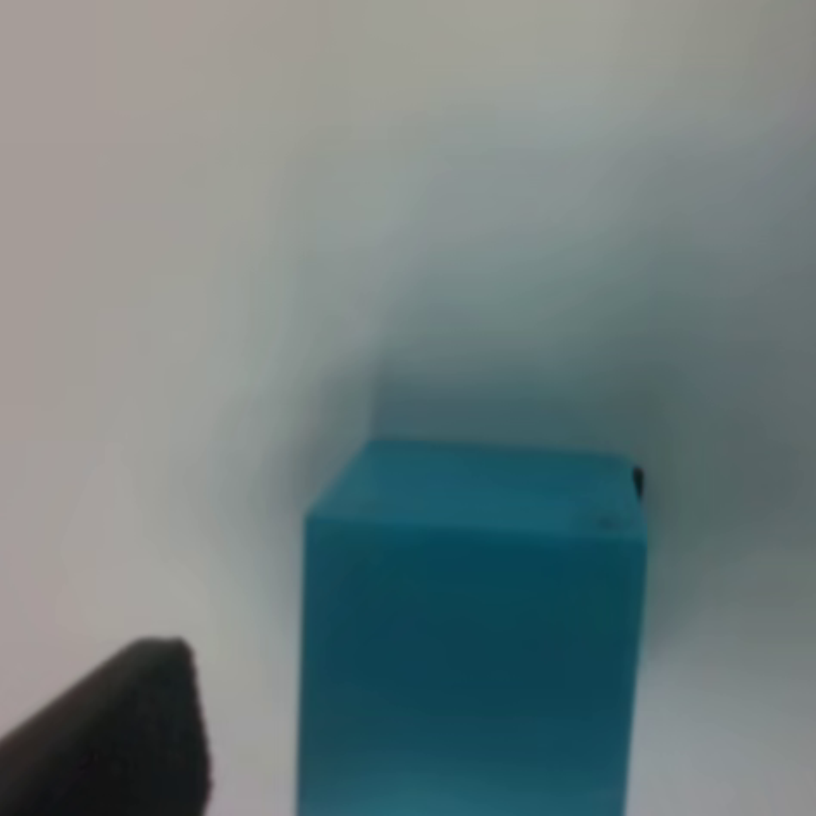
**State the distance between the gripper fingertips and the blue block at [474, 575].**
That's about 0.016 m.

